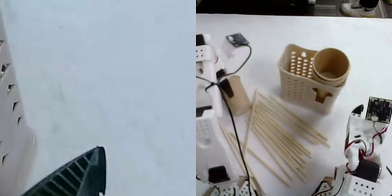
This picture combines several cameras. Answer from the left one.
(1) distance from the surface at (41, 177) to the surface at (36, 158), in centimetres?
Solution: Around 1.5 cm.
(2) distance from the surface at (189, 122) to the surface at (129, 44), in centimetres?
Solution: Around 9.5 cm.
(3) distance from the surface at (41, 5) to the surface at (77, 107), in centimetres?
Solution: Around 12.8 cm.
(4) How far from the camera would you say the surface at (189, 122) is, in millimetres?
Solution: Around 251 mm.
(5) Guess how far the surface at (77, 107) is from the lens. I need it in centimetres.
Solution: Around 25.7 cm.
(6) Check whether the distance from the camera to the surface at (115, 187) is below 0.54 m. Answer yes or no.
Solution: Yes.
